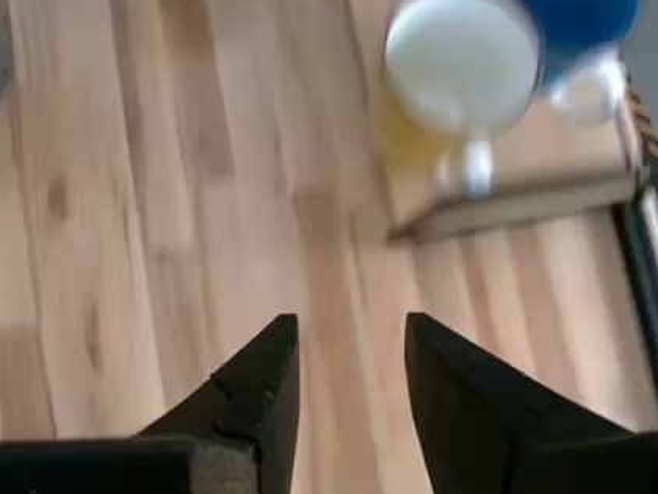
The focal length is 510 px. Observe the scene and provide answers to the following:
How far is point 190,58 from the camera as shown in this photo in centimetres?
44.8

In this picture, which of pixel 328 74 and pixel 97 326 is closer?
pixel 97 326

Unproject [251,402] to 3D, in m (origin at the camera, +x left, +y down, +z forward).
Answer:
(0.010, 0.020, 0.066)

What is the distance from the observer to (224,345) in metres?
0.419

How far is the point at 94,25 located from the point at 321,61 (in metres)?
0.206

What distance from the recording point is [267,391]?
70 millimetres

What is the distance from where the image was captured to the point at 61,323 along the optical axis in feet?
1.347

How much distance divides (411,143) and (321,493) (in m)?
0.284

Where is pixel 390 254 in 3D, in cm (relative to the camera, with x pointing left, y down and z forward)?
(-5.3, 0.7, 44.0)

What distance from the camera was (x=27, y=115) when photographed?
1.412 feet

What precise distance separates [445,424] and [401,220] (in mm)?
339

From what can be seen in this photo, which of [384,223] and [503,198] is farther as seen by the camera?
[384,223]

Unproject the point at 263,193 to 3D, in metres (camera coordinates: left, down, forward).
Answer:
(0.056, -0.046, 0.438)

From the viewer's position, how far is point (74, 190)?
1.396 ft

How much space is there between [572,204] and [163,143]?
350 mm

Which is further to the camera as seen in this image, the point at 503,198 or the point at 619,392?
the point at 619,392

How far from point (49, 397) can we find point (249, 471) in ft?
1.396

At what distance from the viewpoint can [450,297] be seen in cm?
43.9

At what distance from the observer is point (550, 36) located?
1.117 ft

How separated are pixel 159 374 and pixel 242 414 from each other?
381 millimetres

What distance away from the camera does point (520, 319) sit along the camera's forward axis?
442 mm
